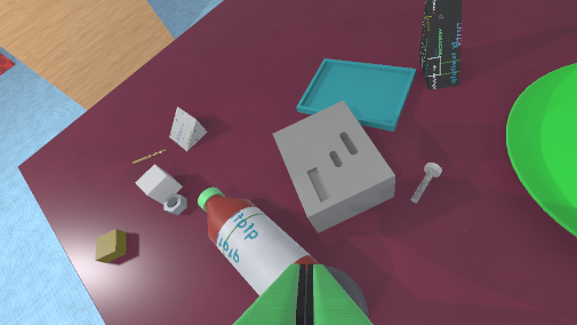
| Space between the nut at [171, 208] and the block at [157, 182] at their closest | 0.7 cm |
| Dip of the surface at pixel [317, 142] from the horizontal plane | 0 degrees |
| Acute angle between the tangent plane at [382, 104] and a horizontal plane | 0 degrees |
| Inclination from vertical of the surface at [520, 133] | 66 degrees |
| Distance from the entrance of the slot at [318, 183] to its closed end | 0.6 cm |
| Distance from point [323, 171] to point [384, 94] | 18.0 cm |
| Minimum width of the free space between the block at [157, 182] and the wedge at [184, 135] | 4.6 cm |
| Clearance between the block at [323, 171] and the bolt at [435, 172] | 1.9 cm |
